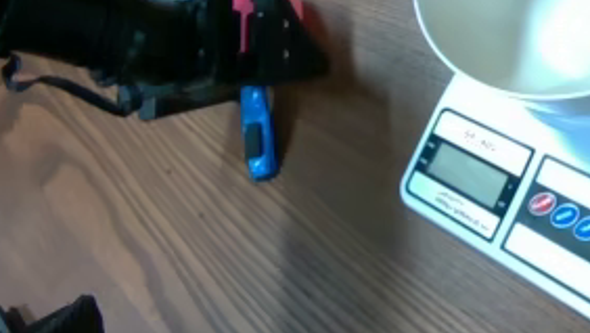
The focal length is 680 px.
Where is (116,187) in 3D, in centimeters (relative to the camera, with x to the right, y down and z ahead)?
(-14.7, 1.6, 62.2)

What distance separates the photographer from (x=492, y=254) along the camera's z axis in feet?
1.153

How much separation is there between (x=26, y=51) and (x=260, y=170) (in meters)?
0.171

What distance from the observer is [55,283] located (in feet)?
2.084

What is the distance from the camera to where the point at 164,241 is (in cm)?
55.8

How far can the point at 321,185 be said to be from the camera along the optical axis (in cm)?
46.8

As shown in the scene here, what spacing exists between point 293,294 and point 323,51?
176 mm

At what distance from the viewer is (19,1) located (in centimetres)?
36.4

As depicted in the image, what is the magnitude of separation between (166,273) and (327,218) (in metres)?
0.151

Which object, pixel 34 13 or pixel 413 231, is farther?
pixel 413 231

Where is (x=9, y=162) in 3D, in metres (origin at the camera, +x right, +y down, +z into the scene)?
(-0.282, -0.008, 0.761)

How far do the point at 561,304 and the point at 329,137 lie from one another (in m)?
0.202

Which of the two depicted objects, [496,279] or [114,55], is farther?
[114,55]

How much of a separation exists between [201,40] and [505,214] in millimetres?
209

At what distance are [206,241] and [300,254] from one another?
9.3 centimetres

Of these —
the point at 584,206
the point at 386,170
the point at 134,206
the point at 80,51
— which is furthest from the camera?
the point at 134,206

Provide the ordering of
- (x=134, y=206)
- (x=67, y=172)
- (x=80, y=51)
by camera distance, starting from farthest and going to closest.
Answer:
(x=67, y=172) → (x=134, y=206) → (x=80, y=51)

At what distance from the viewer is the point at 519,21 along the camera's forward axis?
35.3 cm

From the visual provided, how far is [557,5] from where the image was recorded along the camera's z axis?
0.344 metres

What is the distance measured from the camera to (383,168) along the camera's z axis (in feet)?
1.430

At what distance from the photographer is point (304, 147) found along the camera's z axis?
489mm

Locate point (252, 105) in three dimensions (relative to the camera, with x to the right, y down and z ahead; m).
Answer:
(-0.029, -0.044, 0.503)

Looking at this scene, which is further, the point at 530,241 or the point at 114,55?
the point at 114,55
